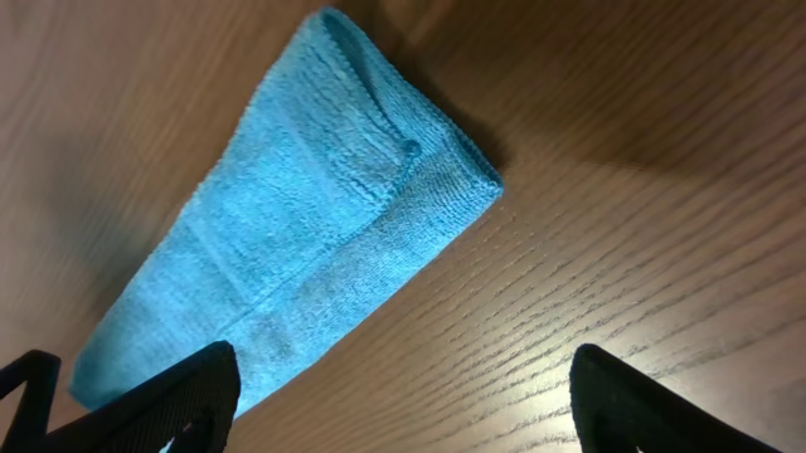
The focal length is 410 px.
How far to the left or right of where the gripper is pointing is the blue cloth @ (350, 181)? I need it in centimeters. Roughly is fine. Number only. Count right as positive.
-2

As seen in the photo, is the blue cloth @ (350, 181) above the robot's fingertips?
yes

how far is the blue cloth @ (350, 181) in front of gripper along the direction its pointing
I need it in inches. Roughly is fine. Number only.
3

